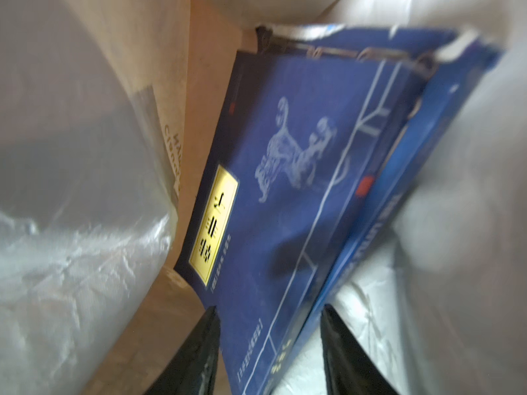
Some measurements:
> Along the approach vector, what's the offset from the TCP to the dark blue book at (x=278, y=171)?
3.4 centimetres
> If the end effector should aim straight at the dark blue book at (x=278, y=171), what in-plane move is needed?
right 0.5 centimetres and up 5.1 centimetres
